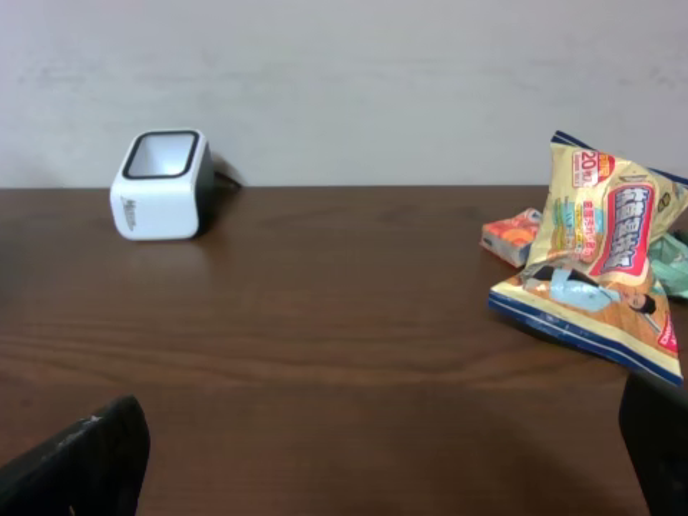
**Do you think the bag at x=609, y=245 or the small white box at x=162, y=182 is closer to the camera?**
the bag

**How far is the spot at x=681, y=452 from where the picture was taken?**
2.9 inches

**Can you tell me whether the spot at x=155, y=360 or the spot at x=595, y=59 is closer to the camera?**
the spot at x=155, y=360

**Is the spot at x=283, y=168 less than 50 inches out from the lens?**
yes

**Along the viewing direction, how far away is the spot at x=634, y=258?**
12.5 inches

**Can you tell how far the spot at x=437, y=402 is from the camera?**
12.1 inches

